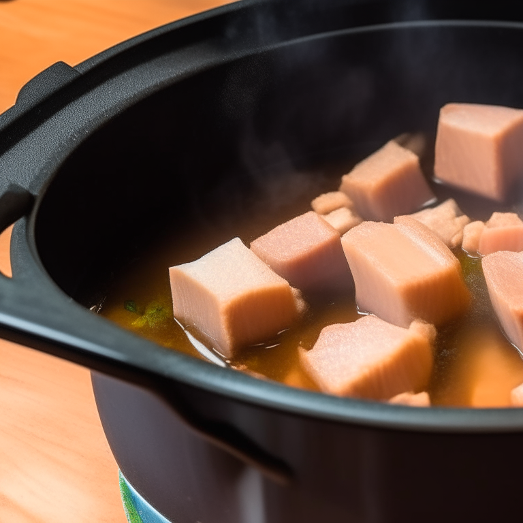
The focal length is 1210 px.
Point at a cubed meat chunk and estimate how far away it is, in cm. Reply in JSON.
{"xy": [233, 297], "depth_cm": 37.9}
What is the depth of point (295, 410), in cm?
28.9
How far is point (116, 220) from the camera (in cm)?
42.6
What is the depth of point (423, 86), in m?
0.490
